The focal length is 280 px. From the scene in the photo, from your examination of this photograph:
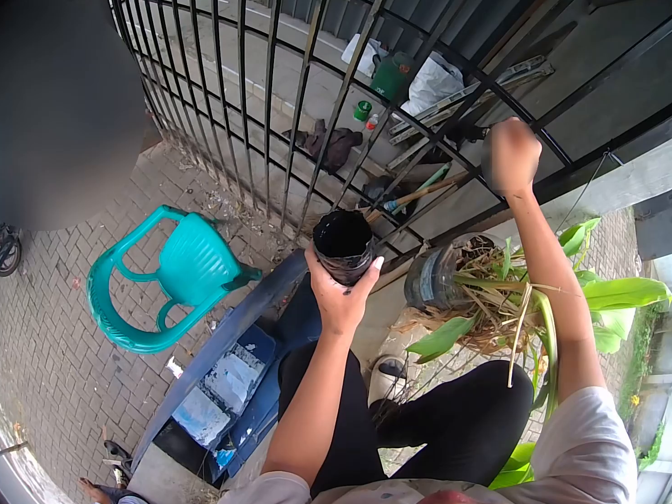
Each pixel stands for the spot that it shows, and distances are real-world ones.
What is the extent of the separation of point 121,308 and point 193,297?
0.780 m

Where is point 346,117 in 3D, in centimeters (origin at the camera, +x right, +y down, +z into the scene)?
(6.1, -89.6, 171.0)

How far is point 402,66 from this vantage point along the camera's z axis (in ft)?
4.938

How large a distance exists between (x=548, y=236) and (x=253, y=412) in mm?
1539

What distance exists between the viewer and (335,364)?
0.407m

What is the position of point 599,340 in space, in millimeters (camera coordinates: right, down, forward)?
(571, 195, 378)

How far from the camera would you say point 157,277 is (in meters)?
1.232

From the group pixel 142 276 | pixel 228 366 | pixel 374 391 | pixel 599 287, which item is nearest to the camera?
pixel 599 287

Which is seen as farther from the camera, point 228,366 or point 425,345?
point 228,366

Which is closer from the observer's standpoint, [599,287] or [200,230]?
[599,287]

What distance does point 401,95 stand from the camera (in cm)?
162.0

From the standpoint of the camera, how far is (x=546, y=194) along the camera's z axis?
1.397 ft

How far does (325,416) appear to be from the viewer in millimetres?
377

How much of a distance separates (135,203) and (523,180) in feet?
7.117

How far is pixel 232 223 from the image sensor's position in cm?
175.0

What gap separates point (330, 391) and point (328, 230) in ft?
0.806

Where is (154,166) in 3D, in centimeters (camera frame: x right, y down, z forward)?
(-132.5, -61.2, 163.8)

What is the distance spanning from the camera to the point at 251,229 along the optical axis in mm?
1753

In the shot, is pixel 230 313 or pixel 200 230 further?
pixel 230 313

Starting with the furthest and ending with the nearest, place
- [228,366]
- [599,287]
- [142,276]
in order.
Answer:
[228,366] → [142,276] → [599,287]

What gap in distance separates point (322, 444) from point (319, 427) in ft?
0.109

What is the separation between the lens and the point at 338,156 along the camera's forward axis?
1649mm

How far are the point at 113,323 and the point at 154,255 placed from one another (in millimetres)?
885
